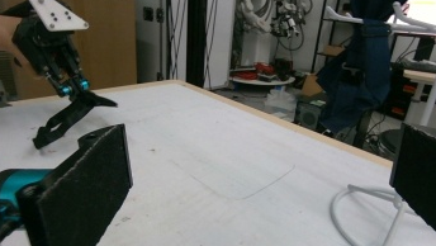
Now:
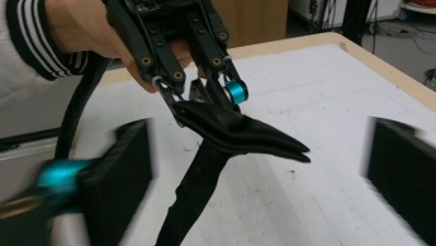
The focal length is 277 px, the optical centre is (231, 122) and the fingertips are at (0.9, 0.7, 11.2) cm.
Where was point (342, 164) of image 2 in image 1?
[189, 141]
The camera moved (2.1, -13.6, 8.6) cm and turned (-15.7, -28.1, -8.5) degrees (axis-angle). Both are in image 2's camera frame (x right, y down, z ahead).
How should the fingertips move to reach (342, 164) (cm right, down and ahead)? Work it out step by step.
Match in image 1: (189, 141)
Lens distortion: small
Without the rotation = (189, 141) rotated by (15.7, 28.1, 8.5) degrees = (334, 66)
Disparity in y = 66 − 164 = -98 px
Pixels from centre = 66 − 122 = -56 px
Depth = (focal length × move down − pixels from centre × move ahead) ÷ disparity = (277 × (-13.6) − (-56) × 8.6) ÷ (-98) = (-3767.2 − (-481.6)) ÷ (-98) = -3285.6 ÷ (-98) = 33.5 cm
Right of the camera = (x − centre x) × depth ÷ focal length = (342 − 231) × 33.5 ÷ 277 = 13.4 cm
Down from the camera = (y − centre y) × depth ÷ focal length = (164 − 122) × 33.5 ÷ 277 = 5.1 cm
Offset = (right, down, depth) − fingertips = (13.4, 5.1, 33.5) − (0.9, 0.7, 11.2) = (12.5, 4.4, 22.3) cm
Between the fingers? no
